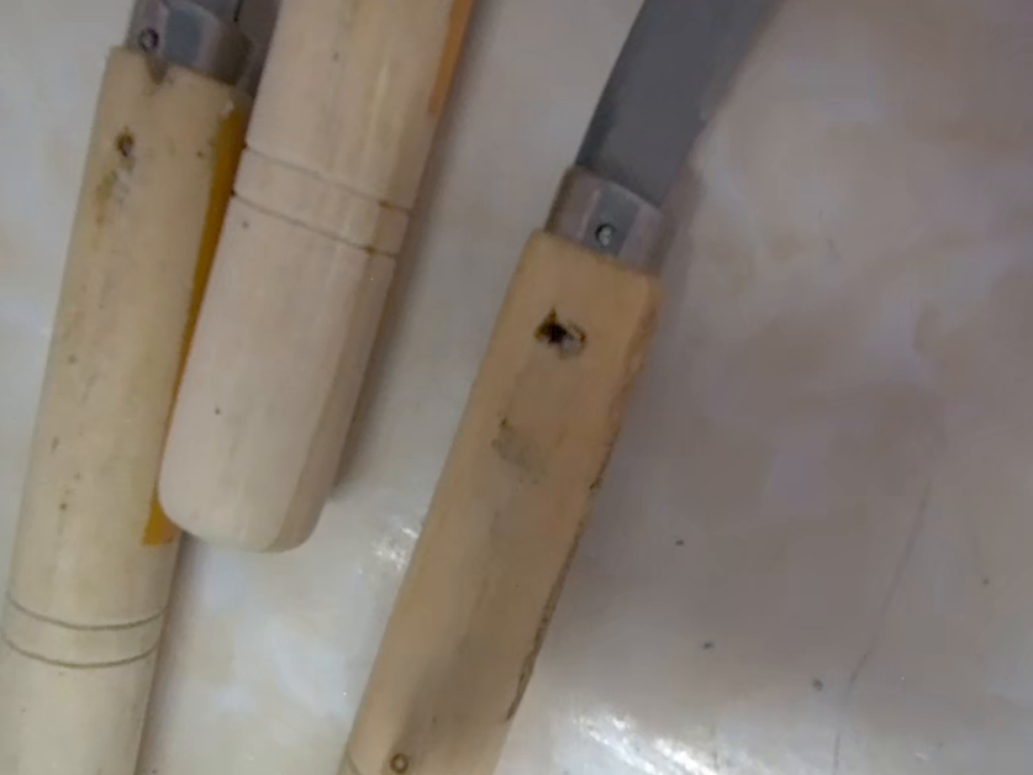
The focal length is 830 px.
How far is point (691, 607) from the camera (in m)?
0.130
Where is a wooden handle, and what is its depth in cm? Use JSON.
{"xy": [578, 317], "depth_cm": 10.8}
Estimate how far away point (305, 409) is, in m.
0.116
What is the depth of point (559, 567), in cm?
11.7
